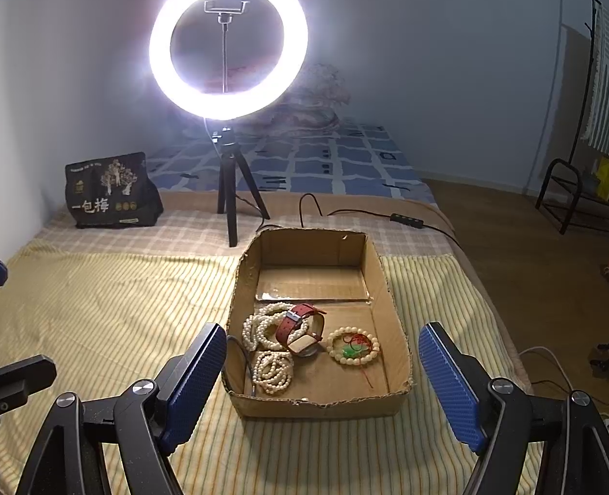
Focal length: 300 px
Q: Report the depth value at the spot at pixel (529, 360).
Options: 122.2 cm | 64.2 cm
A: 64.2 cm
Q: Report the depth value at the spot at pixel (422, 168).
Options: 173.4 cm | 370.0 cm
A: 173.4 cm
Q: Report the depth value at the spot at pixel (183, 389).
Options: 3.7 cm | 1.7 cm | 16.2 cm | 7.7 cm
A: 7.7 cm
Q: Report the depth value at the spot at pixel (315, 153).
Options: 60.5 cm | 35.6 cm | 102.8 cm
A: 102.8 cm
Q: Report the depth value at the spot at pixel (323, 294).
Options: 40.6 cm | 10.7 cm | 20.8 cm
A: 40.6 cm
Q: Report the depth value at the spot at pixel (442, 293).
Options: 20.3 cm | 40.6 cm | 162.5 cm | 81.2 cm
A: 40.6 cm
